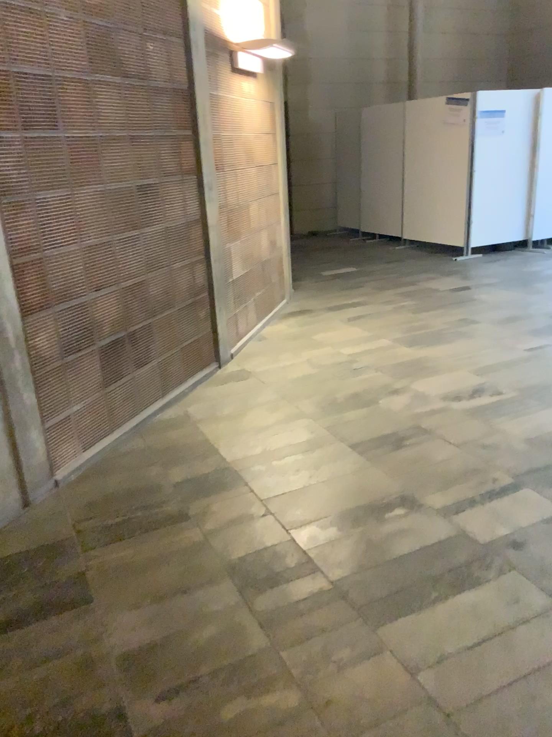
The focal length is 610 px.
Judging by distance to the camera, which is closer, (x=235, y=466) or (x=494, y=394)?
(x=235, y=466)

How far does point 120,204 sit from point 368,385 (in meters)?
1.83

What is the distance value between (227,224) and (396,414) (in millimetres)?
1964

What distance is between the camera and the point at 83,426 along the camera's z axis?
3057mm

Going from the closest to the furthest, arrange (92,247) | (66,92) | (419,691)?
(419,691)
(66,92)
(92,247)

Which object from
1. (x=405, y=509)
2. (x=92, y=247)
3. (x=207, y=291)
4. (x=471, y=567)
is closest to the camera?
(x=471, y=567)

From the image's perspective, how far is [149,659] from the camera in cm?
186

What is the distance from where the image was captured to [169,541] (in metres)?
2.43

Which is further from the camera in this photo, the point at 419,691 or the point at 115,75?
the point at 115,75

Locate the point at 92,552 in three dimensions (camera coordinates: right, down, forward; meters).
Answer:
(-0.71, 0.75, 2.39)

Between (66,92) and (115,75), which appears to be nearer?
(66,92)

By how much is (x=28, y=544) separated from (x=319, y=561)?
3.85 ft

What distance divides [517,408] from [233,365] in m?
1.92

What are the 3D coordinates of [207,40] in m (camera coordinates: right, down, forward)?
(-0.44, -2.09, 3.99)

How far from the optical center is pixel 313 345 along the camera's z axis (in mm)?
4684

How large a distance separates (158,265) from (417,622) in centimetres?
242

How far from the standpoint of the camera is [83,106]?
9.43 ft

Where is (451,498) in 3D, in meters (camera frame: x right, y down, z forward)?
(0.75, 0.59, 2.61)

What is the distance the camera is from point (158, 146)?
3.46 meters

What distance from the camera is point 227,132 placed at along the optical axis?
14.5 ft

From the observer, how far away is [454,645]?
6.07ft

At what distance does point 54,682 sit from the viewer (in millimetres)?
1808

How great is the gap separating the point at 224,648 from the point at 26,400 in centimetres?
138
